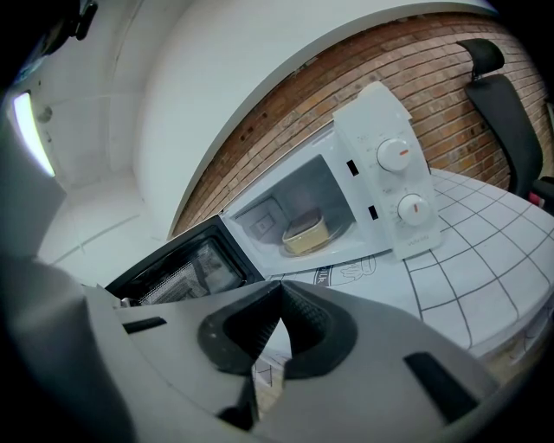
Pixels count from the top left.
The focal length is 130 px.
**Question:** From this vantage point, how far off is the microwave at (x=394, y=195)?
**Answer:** 135 mm

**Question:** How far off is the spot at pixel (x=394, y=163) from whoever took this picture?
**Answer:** 113 mm

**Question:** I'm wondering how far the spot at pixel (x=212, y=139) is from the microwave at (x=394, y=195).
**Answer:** 834 mm

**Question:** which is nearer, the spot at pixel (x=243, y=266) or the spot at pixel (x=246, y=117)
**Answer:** the spot at pixel (x=243, y=266)

